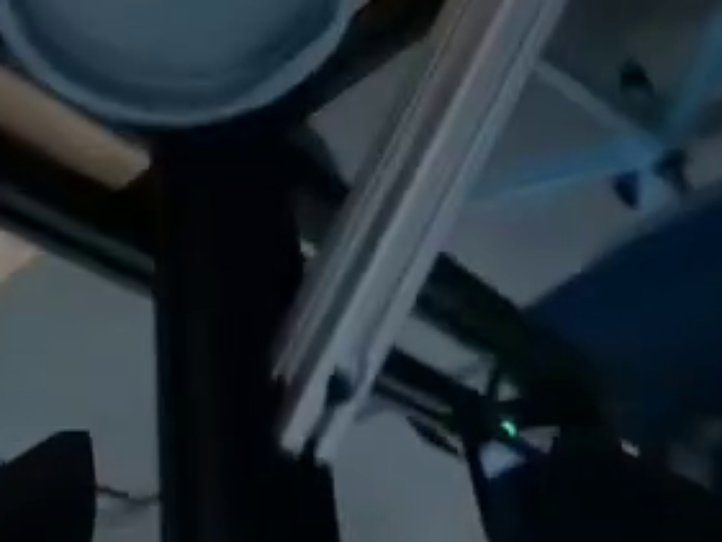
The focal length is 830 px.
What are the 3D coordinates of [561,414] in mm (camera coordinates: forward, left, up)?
(405, -94, -69)

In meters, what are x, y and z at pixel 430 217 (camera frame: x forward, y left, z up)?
(0.198, -0.015, 0.012)

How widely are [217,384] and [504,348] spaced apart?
258 mm

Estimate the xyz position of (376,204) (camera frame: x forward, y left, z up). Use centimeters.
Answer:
(19.9, -0.3, 1.5)

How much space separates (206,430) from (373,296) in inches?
1.92

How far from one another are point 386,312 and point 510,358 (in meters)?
0.234

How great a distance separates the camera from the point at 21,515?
0.247 feet

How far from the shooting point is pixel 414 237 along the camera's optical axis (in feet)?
0.644

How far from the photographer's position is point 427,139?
0.199 metres

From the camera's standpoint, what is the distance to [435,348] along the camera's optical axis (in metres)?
0.415

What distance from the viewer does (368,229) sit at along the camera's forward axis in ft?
0.647

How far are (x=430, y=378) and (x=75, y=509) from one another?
13.25 inches

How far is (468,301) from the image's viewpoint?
0.404 metres

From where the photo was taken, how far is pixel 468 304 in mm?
405

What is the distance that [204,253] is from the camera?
0.643ft

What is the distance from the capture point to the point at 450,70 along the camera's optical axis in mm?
206
